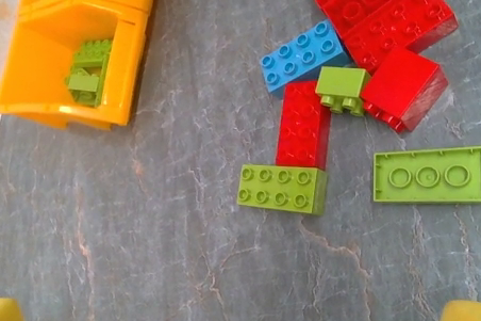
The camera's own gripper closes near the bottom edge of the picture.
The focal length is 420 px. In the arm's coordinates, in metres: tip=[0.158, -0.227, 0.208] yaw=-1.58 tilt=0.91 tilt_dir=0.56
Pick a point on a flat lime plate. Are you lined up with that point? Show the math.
Flat lime plate: at (431, 174)
Spot straight below the gripper: (425, 294)
Offset right in the picture ≈ 0.014 m
Offset up in the picture ≈ 0.070 m
Picture right, in the arm's axes = (cos(yaw), sin(yaw)) = (cos(-1.58), sin(-1.58)) = (-0.009, -1.000)
Picture up, in the arm's axes = (-sin(yaw), cos(yaw)) = (1.000, -0.009)
Move = offset right × picture right + offset up × picture up = 0.014 × (-0.009, -1.000) + 0.070 × (1.000, -0.009) = (0.070, -0.015) m
Target = tip + move = (0.158, -0.227) + (0.070, -0.015) = (0.228, -0.242) m
Distance to move = √(0.070² + (-0.015)²) = 0.072 m
Lined up (within 0.02 m)? 0.072 ≥ 0.02, so no
